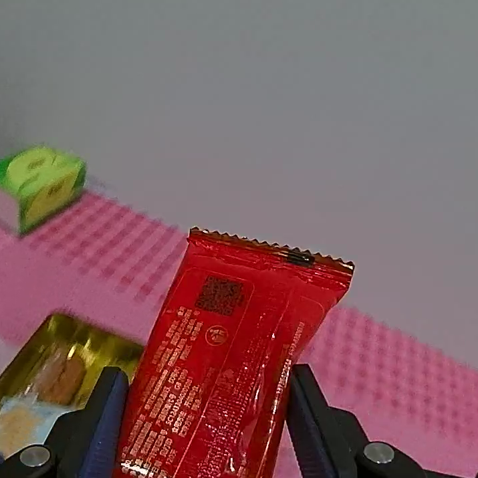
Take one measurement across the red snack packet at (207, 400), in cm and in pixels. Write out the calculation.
Actual span ~ 4.4 cm
Edge pixels: (134, 376), (283, 425)
Apparent span = sqrt((283 - 134)**2 + (425 - 376)**2) = 157 px
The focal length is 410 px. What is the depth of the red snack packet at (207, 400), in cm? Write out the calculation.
Depth = focal length * actual span / apparent span = 410 * 4.4 / 157 = 11.5 cm
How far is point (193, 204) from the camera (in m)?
0.581
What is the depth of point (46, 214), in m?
0.527
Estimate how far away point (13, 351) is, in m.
0.370
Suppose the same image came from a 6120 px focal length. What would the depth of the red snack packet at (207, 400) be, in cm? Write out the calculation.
Depth = focal length * actual span / apparent span = 6120 * 4.4 / 157 = 171.5 cm
